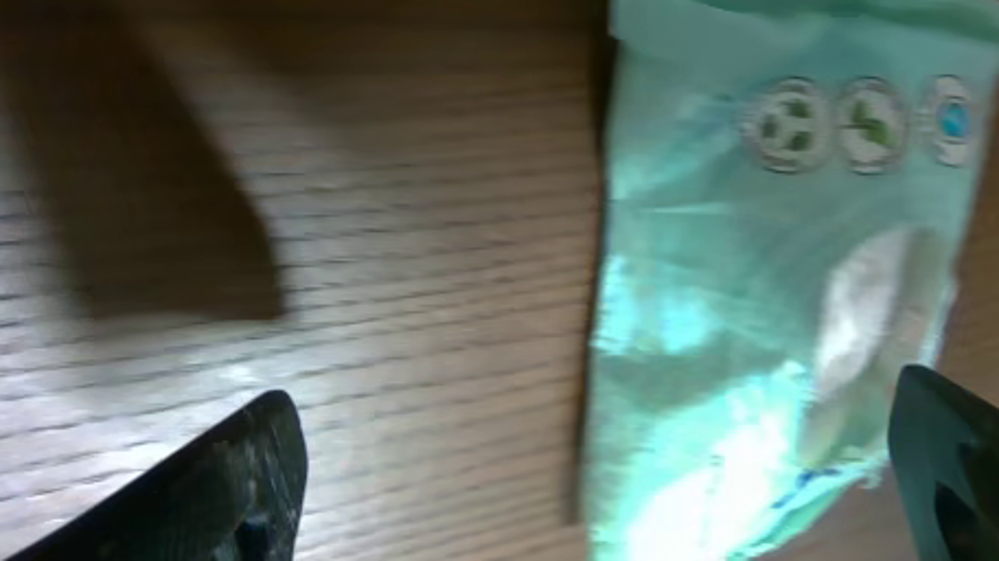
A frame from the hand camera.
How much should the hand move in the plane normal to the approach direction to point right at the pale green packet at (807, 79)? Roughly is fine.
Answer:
4 cm to the right, then 4 cm up.
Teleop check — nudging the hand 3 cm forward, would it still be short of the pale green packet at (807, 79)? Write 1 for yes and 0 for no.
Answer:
1
